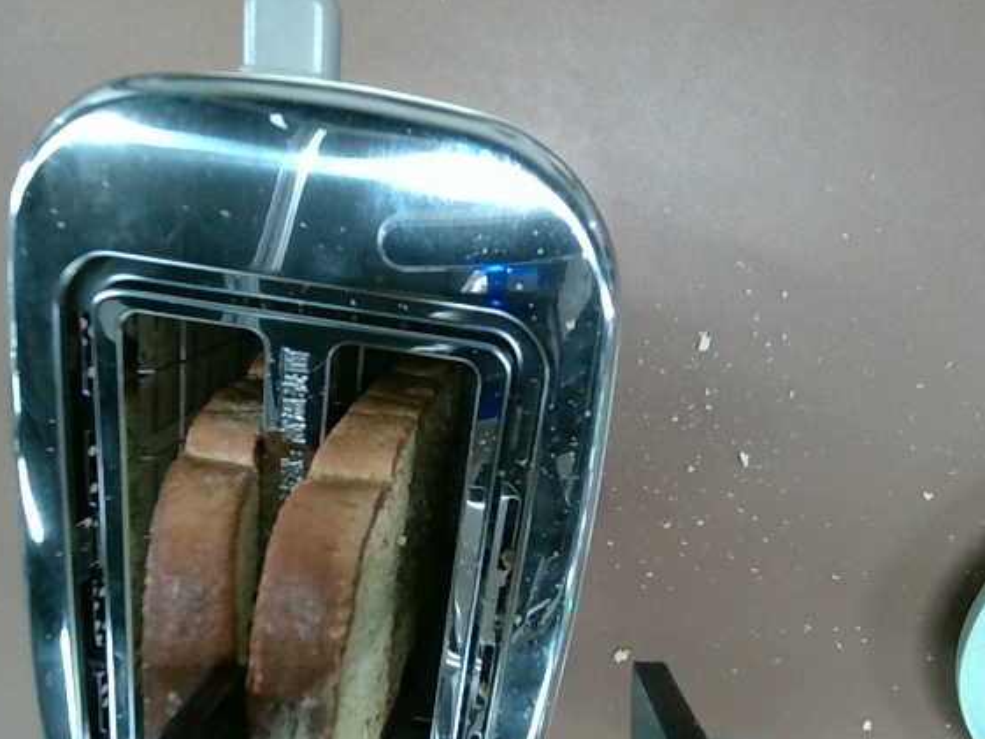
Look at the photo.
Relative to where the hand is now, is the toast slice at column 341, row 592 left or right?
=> left
